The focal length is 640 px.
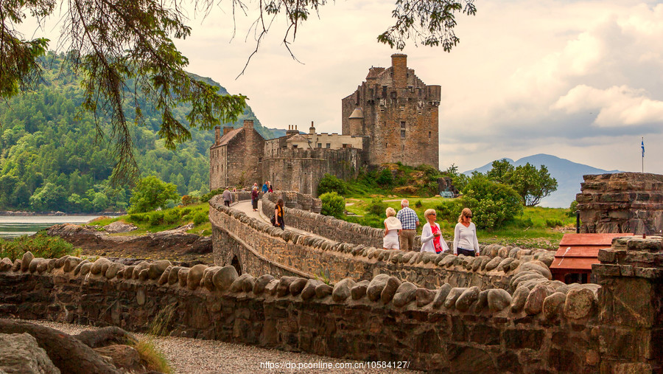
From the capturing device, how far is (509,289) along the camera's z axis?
7.87m

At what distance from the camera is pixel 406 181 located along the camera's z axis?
67.4 meters

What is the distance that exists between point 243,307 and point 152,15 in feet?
16.4

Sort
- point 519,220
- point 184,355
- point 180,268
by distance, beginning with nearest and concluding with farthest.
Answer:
point 184,355 < point 180,268 < point 519,220

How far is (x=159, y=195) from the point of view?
67.7 metres

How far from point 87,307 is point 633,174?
901cm

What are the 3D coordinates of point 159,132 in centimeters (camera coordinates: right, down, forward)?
(-278, -88, 1034)

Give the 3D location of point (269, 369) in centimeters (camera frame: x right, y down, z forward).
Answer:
(-59, 172, 604)

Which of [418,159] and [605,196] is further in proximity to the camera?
[418,159]

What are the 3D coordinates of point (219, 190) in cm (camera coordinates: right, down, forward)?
(-1112, 37, 6369)

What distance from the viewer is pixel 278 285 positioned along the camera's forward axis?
6.89 m

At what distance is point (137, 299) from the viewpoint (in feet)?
26.2

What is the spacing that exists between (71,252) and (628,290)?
77.4 ft

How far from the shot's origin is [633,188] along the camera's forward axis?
10867 millimetres

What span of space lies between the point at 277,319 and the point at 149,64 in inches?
203

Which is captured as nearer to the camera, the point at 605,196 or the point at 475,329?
the point at 475,329

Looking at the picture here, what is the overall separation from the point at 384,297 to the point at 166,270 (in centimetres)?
303

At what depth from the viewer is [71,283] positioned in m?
8.69

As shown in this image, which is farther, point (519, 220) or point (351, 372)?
point (519, 220)

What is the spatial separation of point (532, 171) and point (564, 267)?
54350 mm

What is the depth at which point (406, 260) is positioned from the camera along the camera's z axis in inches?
415

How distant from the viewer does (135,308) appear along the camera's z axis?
7.99 m

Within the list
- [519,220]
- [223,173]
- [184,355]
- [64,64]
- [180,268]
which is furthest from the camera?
[223,173]
